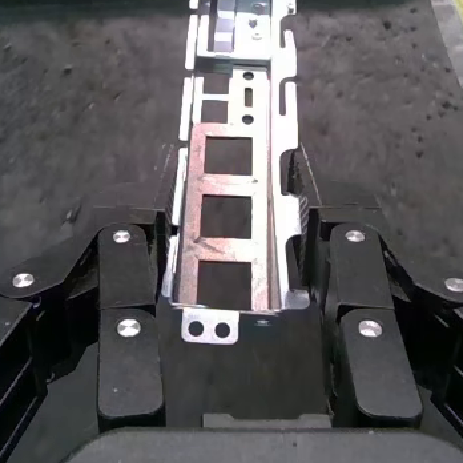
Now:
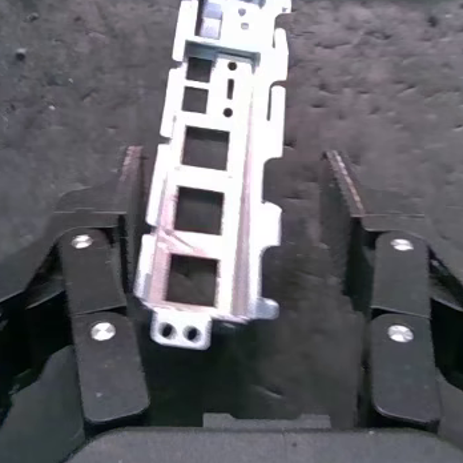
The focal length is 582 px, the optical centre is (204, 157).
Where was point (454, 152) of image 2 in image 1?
[403, 123]
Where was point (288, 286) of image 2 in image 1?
hidden
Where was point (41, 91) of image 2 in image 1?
[84, 94]
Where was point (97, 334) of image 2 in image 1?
on the gripper
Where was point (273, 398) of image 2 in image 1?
hidden
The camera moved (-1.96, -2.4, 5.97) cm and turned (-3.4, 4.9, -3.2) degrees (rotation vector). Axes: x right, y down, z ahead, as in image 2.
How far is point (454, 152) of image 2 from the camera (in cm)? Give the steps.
Same point in image 1: (403, 123)
Lens distortion: small
Without the rotation = (403, 123) rotated by (3.4, -4.9, 3.2) degrees = (352, 99)
Shift in x = 352 - 454 = -102 px
Pixels from centre = 352 - 204 = 148 px
Depth = (focal length · move right - pixels from centre · move ahead) / shift = (582 · (-1.96) - 148 · 5.97) / (-102) = (-1140.72 - 883.56) / (-102) = -2024.28 / (-102) = 19.8 cm
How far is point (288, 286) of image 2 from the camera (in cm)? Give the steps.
Same point in image 1: hidden, so can't triangulate
Depth ≈ 17.0 cm
